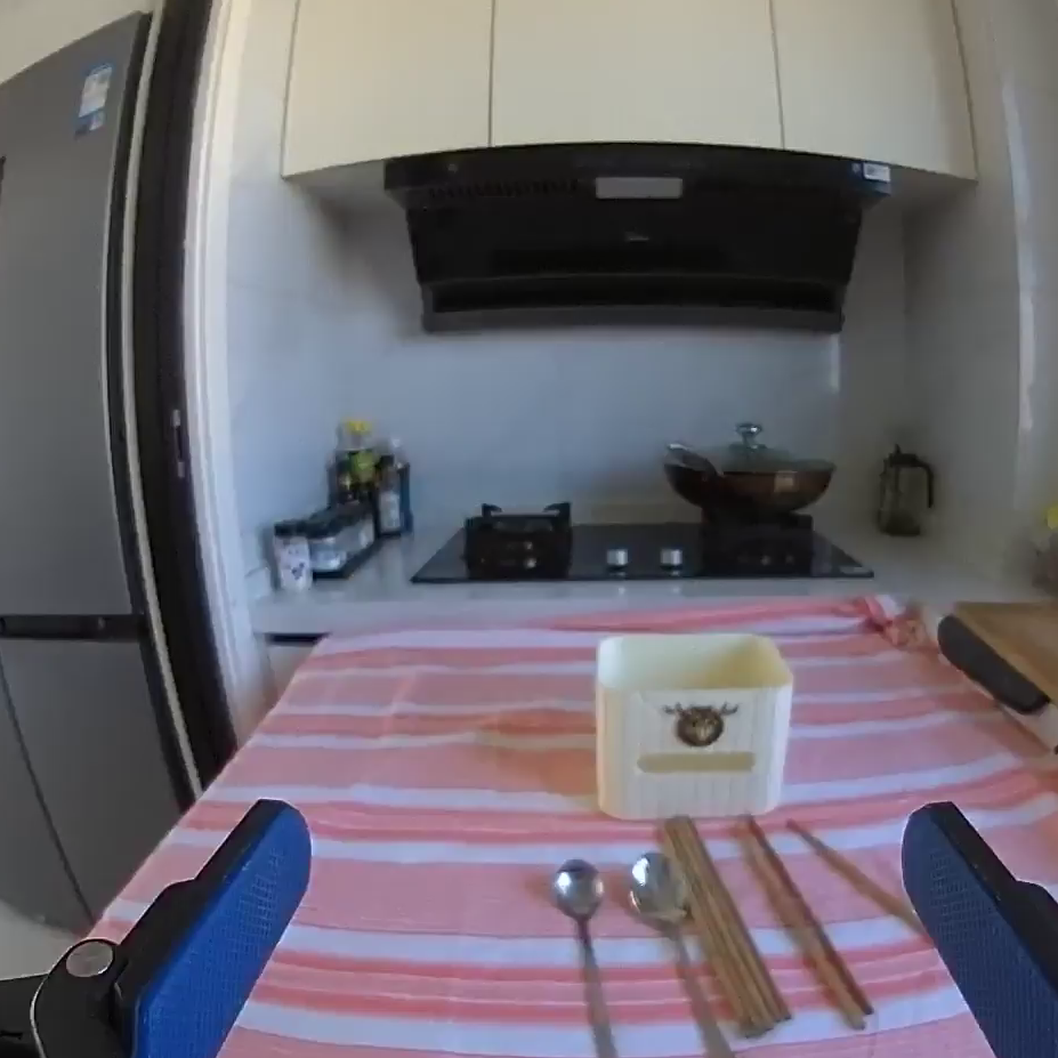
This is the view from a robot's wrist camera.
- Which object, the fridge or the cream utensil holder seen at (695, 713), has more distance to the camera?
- the fridge
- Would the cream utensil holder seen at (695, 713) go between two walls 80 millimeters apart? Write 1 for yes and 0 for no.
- 0
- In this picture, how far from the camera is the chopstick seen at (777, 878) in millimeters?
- 498 millimeters
